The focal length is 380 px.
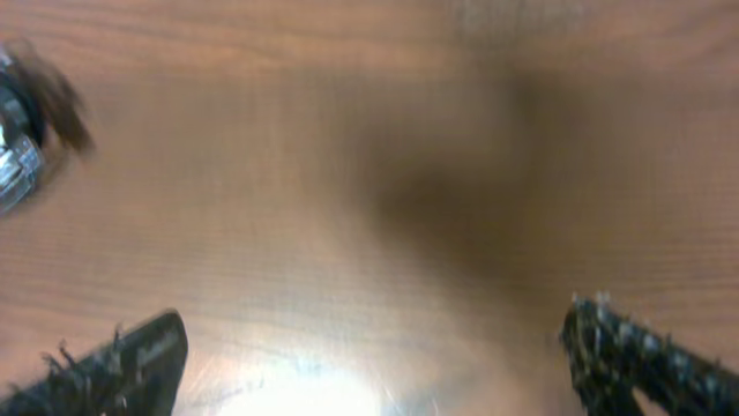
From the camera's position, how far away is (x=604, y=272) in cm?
20.7

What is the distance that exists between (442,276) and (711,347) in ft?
0.474

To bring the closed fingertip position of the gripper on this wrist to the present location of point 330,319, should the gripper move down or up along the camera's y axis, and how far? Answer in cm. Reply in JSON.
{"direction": "down", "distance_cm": 2.9}

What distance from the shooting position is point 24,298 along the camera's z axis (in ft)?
0.743

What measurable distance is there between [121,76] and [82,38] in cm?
4.4

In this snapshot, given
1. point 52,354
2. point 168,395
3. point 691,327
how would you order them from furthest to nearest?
1. point 52,354
2. point 691,327
3. point 168,395

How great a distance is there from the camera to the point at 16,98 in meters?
0.214

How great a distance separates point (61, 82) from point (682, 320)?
407mm

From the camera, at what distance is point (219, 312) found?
217 millimetres

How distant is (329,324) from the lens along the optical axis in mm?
212

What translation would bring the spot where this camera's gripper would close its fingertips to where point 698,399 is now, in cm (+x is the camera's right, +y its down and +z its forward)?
(5.1, -0.5, -3.7)

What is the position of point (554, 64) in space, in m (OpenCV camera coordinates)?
(0.117, -0.088, 0.231)

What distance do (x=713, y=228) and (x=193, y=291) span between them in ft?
0.980

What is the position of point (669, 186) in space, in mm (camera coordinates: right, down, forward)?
(174, -11, 213)

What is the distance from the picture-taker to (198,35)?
0.251 meters

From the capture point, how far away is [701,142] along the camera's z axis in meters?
0.216

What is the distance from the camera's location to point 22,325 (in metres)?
0.224

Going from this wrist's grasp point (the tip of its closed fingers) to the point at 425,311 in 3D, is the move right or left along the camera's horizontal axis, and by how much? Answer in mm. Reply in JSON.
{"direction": "right", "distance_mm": 33}

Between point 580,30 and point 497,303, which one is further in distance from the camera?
point 580,30

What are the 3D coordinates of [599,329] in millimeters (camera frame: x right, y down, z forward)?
(49, 26, 78)

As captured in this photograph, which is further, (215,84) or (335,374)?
(215,84)

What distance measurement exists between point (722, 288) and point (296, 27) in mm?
293

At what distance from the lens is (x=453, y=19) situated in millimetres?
241

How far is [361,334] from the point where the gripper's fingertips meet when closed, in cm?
12.1

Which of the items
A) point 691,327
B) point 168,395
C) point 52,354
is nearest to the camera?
point 168,395

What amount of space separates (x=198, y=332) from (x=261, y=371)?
44mm

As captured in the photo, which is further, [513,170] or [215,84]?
[215,84]
